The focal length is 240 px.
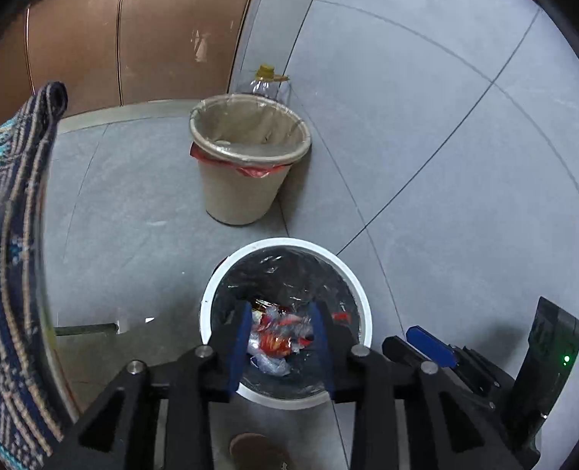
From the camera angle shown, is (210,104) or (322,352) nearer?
(322,352)

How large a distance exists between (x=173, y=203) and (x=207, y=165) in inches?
9.54

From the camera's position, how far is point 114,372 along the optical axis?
0.35m

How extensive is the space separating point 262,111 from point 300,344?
0.56 meters

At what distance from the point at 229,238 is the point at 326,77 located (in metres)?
0.48

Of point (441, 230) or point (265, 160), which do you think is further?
point (265, 160)

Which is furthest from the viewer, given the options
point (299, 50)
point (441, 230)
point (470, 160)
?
point (299, 50)

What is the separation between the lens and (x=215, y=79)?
29.25 inches

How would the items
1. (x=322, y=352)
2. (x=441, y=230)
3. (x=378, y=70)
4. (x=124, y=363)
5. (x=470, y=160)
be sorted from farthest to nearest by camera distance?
1. (x=124, y=363)
2. (x=378, y=70)
3. (x=441, y=230)
4. (x=470, y=160)
5. (x=322, y=352)

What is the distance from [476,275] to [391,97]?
0.27 metres

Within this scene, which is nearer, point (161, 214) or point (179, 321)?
point (179, 321)

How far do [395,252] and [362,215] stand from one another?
9.4 cm

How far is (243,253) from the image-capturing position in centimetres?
32.1

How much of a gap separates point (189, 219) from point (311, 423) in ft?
2.06

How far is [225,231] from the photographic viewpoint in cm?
63.3

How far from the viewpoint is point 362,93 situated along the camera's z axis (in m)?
0.34

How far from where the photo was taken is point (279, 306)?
44.2cm

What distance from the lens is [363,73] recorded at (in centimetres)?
32.5

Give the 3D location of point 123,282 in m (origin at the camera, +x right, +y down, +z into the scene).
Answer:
(-0.416, 0.115, 0.469)

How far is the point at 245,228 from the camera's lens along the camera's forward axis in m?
0.66

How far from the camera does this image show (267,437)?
1.247 ft

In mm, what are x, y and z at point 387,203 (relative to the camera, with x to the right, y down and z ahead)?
(146, -48, 326)

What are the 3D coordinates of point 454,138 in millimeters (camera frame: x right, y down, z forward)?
(191, -113, 204)
